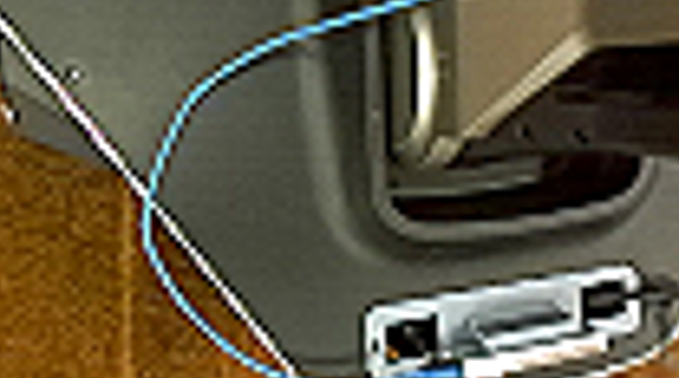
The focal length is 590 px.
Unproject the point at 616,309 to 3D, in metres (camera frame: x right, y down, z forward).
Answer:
(0.216, 0.094, 0.469)

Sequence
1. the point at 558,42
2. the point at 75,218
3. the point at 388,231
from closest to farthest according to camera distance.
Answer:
the point at 558,42 < the point at 388,231 < the point at 75,218

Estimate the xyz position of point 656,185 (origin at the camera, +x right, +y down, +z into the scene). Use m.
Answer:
(0.255, -0.003, 0.483)

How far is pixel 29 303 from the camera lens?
669mm

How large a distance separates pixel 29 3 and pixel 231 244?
0.190 meters

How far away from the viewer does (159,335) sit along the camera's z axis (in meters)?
0.717

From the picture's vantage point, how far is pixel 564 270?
0.461 meters

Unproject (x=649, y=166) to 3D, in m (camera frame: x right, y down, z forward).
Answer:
(0.227, -0.017, 0.439)

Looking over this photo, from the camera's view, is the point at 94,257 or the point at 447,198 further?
the point at 94,257

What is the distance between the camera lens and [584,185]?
17.91 inches

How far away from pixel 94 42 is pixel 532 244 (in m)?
0.335

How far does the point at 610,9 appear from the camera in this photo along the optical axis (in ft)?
0.730

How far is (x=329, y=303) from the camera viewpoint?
0.404 metres

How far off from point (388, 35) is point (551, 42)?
11.4 centimetres

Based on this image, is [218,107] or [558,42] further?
[218,107]

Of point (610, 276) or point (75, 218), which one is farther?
point (75, 218)

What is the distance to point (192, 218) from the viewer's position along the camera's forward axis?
0.374m

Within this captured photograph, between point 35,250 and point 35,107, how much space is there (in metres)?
0.334

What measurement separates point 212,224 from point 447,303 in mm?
175

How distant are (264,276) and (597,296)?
263mm

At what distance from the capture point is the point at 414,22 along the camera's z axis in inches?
12.51

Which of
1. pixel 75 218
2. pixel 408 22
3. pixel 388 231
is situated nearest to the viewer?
pixel 408 22

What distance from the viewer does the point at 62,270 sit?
0.672m
